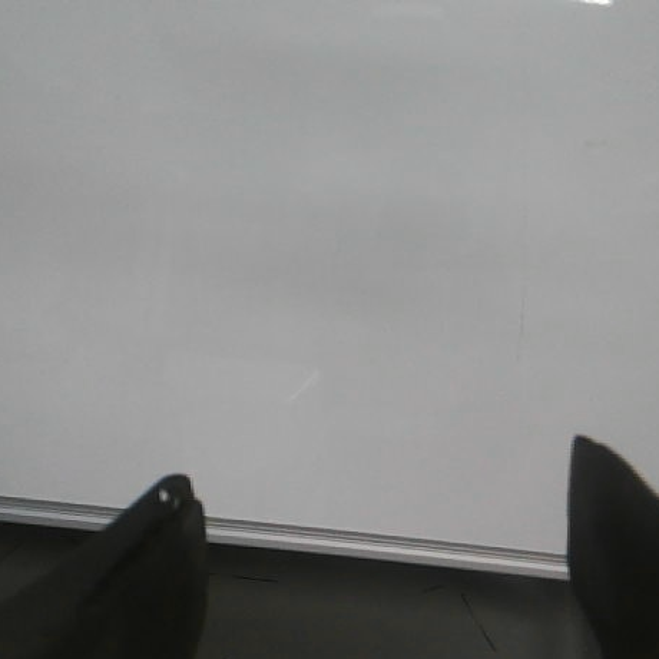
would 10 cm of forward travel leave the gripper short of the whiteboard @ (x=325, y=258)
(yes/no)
Yes
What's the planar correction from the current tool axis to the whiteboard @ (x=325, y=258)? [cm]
Left: 3.1 cm / down: 2.3 cm
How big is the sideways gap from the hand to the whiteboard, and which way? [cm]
Left: 3.1 cm
